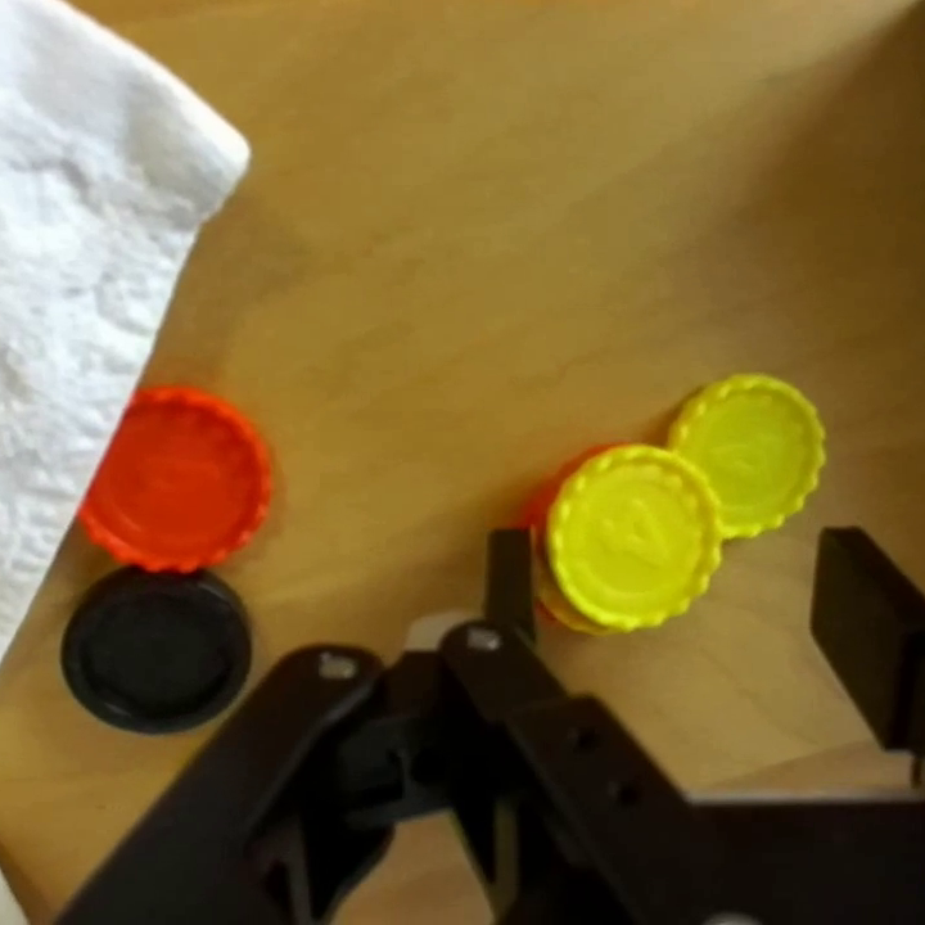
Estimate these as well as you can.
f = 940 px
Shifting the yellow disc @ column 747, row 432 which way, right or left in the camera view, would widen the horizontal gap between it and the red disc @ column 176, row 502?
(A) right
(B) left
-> (A)
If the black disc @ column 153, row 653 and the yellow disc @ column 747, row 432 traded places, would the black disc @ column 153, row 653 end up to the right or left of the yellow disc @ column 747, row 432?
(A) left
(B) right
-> (B)
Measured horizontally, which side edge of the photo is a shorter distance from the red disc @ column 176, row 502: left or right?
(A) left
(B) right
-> (A)
